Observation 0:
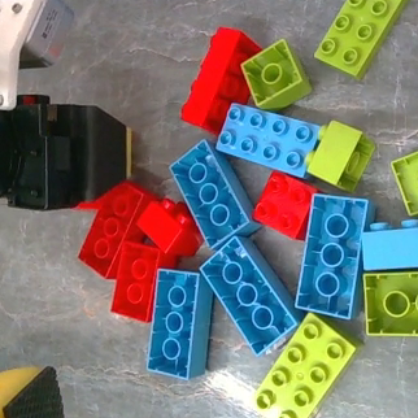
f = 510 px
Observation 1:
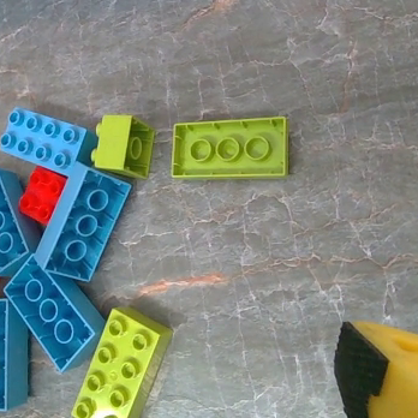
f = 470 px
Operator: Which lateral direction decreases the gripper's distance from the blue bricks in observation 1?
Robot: left
